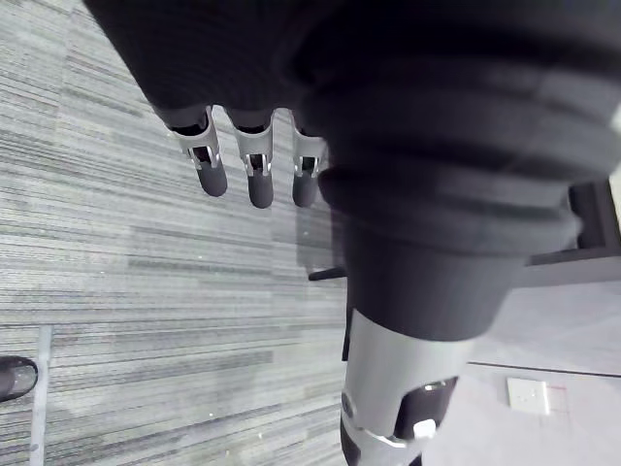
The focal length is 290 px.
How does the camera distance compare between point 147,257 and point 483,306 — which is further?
point 147,257

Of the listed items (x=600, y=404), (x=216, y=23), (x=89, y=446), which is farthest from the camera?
(x=600, y=404)

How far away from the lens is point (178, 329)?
631mm

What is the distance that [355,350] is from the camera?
74 millimetres

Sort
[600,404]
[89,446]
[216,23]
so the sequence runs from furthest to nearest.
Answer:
[600,404] > [89,446] > [216,23]

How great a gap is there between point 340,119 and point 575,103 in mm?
40

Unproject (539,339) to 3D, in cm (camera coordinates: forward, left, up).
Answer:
(86.9, -66.2, -28.7)

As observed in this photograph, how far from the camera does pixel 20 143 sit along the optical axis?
1.647ft

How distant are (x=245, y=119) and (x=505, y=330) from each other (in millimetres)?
1104

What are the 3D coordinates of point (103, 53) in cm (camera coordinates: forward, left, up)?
(59.3, 43.7, 38.5)

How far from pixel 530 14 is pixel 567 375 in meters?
1.088

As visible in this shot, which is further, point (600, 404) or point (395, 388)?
point (600, 404)

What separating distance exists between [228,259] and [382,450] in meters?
0.681

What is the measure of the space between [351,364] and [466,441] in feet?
4.124

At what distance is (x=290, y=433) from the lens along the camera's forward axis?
0.777 m

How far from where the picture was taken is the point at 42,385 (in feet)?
1.633

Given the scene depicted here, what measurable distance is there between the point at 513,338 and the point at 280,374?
2.415 ft

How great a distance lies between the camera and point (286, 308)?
80.6cm

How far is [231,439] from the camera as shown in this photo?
0.680 metres

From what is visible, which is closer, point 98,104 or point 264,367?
point 98,104

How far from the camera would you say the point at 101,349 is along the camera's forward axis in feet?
1.799

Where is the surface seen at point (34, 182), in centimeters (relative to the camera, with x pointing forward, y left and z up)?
(50.8, 49.4, 10.6)

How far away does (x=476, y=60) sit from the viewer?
1.80 inches
